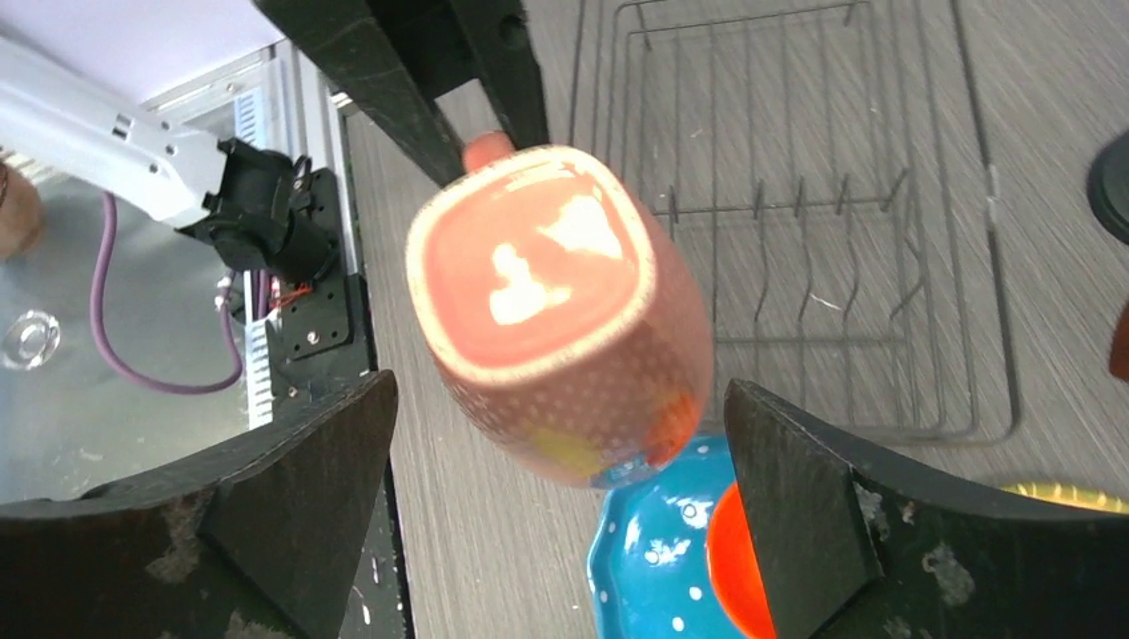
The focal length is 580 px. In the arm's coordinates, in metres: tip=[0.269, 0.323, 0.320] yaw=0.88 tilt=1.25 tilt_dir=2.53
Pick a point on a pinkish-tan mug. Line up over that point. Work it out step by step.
Pinkish-tan mug: pixel (558, 296)
Going straight down, the gripper lands at: (556, 386)
Error right in the image ≈ 0.010 m
Error up in the image ≈ 0.008 m
Image right, in the arm's axes = (cos(yaw), sin(yaw)) = (cos(0.88), sin(0.88)) = (0.637, 0.771)
Image up, in the arm's axes = (-sin(yaw), cos(yaw)) = (-0.771, 0.637)
Move = error right × image right + error up × image up = 0.010 × (0.637, 0.771) + 0.008 × (-0.771, 0.637) = (0.000, 0.013) m
New position = tip + move = (0.269, 0.323) + (0.000, 0.013) = (0.269, 0.336) m
Distance to move = √(0.000² + 0.013²) = 0.013 m
Lined up before moving (within 0.02 m)? 0.013 < 0.02, so yes
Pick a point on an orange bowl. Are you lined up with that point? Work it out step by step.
Orange bowl: pixel (731, 558)
Going straight down, the gripper lands at: (556, 386)
Error right in the image ≈ 0.050 m
Error up in the image ≈ -0.049 m
Image right, in the arm's axes = (cos(yaw), sin(yaw)) = (cos(0.88), sin(0.88)) = (0.637, 0.771)
Image up, in the arm's axes = (-sin(yaw), cos(yaw)) = (-0.771, 0.637)
Move = error right × image right + error up × image up = 0.050 × (0.637, 0.771) + (-0.049) × (-0.771, 0.637) = (0.070, 0.007) m
New position = tip + move = (0.269, 0.323) + (0.070, 0.007) = (0.339, 0.330) m
Distance to move = √(0.070² + 0.007²) = 0.070 m
Lined up (within 0.02 m)? 0.070 ≥ 0.02, so no
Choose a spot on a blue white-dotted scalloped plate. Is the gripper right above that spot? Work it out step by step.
Blue white-dotted scalloped plate: pixel (649, 573)
Going straight down, the gripper lands at: (556, 386)
Error right in the image ≈ -0.005 m (as if seen from straight overhead; perspective puts the point's pixel right of the landing spot)
Error up in the image ≈ -0.061 m
Image right, in the arm's axes = (cos(yaw), sin(yaw)) = (cos(0.88), sin(0.88)) = (0.637, 0.771)
Image up, in the arm's axes = (-sin(yaw), cos(yaw)) = (-0.771, 0.637)
Move = error right × image right + error up × image up = -0.005 × (0.637, 0.771) + (-0.061) × (-0.771, 0.637) = (0.044, -0.043) m
New position = tip + move = (0.269, 0.323) + (0.044, -0.043) = (0.313, 0.280) m
Distance to move = √(0.044² + (-0.043)²) = 0.062 m
Lined up (within 0.02 m)? 0.062 ≥ 0.02, so no
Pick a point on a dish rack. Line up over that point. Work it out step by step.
Dish rack: pixel (782, 116)
Going straight down, the gripper lands at: (556, 386)
Error right in the image ≈ 0.125 m
Error up in the image ≈ 0.304 m
Image right, in the arm's axes = (cos(yaw), sin(yaw)) = (cos(0.88), sin(0.88)) = (0.637, 0.771)
Image up, in the arm's axes = (-sin(yaw), cos(yaw)) = (-0.771, 0.637)
Move = error right × image right + error up × image up = 0.125 × (0.637, 0.771) + 0.304 × (-0.771, 0.637) = (-0.155, 0.290) m
New position = tip + move = (0.269, 0.323) + (-0.155, 0.290) = (0.114, 0.613) m
Distance to move = √((-0.155)² + 0.290²) = 0.329 m
Lined up before moving (within 0.02 m)? 0.329 ≥ 0.02, so no
